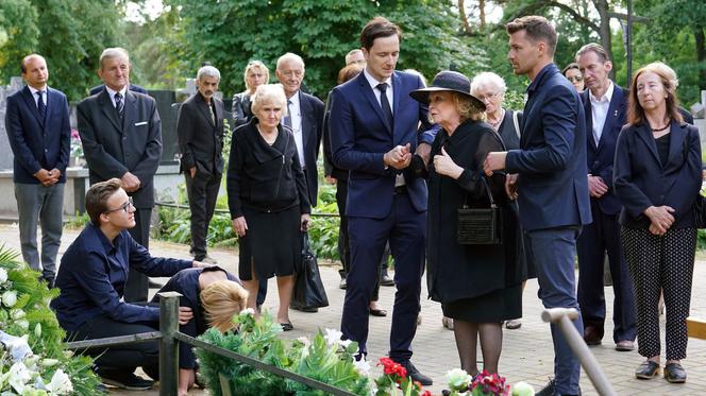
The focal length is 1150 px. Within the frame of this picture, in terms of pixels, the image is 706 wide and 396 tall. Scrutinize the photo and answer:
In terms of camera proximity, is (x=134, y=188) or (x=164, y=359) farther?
(x=134, y=188)

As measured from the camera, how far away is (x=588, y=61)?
26.3ft

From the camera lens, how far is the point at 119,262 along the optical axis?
22.7 feet

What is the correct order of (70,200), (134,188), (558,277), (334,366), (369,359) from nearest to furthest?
(334,366) < (558,277) < (369,359) < (134,188) < (70,200)

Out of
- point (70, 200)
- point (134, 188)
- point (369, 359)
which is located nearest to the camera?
point (369, 359)

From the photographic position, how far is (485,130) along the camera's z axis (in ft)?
20.8

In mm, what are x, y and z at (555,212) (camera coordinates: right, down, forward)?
(1076, 79, 6109)

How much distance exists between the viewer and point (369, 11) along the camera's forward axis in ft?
101

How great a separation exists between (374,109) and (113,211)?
5.50 ft

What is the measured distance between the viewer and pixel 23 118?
34.1 ft

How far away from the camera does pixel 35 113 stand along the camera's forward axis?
10.4 m

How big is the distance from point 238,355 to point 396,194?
2.41 metres

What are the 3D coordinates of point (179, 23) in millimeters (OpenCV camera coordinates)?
(-5522, -5539, 36531)

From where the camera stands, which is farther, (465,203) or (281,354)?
(465,203)

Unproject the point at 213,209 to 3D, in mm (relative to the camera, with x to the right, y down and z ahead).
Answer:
(-1491, 125, 12266)

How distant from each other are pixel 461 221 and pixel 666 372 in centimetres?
183

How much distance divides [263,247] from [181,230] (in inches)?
253

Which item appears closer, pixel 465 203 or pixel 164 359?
pixel 164 359

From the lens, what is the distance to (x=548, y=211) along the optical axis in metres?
6.11

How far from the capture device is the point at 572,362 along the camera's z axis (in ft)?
20.0

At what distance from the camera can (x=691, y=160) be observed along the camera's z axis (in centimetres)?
707

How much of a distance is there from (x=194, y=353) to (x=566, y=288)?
2.02m

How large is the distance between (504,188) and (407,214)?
2.46 ft
